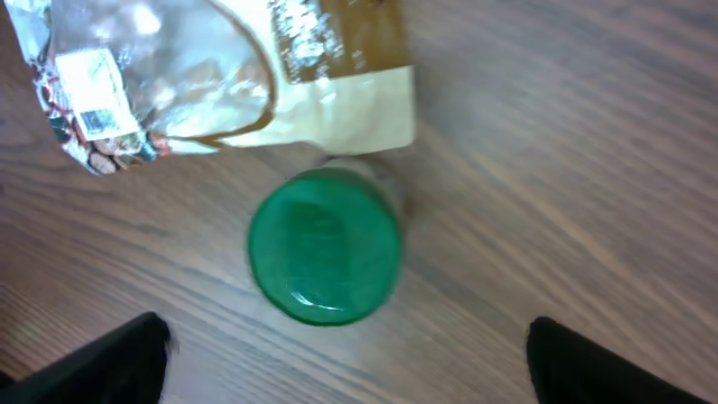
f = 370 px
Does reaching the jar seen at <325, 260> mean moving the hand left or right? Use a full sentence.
In the photo, the jar seen at <325, 260> is found to the left of the gripper.
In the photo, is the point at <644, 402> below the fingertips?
Yes.
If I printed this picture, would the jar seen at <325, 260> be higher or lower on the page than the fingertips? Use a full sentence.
The jar seen at <325, 260> is higher in the picture.
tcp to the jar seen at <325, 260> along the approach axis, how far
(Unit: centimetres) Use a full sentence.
Moving straight along its axis, the tool tip reaches the level of the jar seen at <325, 260> after 5.4 centimetres.
